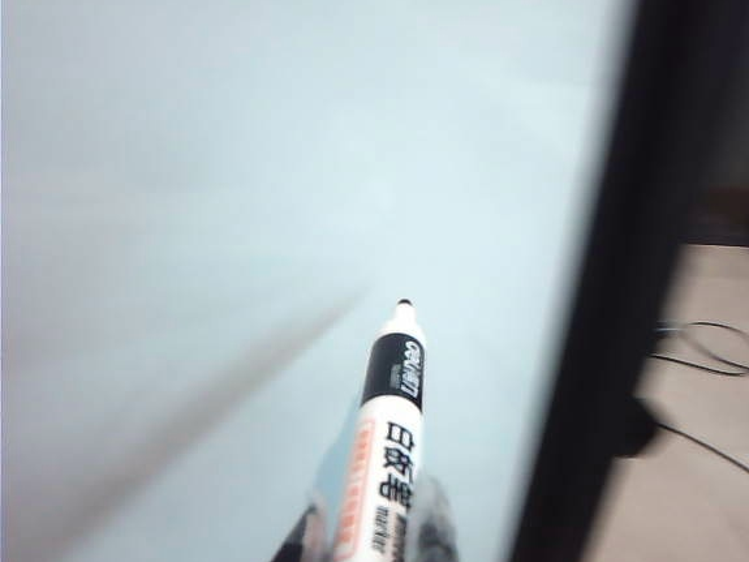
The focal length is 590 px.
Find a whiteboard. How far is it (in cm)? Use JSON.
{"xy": [262, 170], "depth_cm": 18.6}
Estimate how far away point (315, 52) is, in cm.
17.1
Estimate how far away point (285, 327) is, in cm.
21.6
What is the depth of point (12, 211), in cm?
18.3
